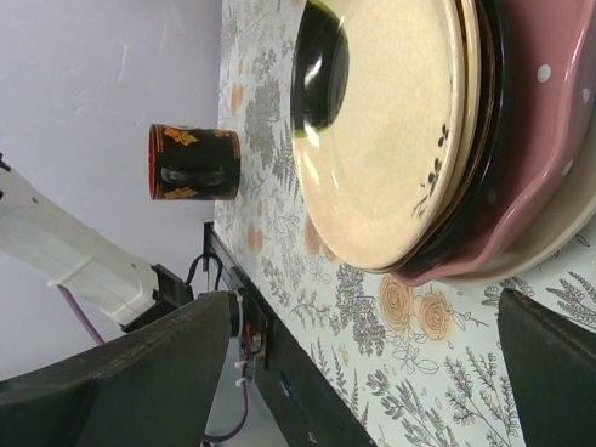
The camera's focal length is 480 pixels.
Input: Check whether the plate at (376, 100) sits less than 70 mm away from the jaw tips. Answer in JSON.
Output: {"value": false}
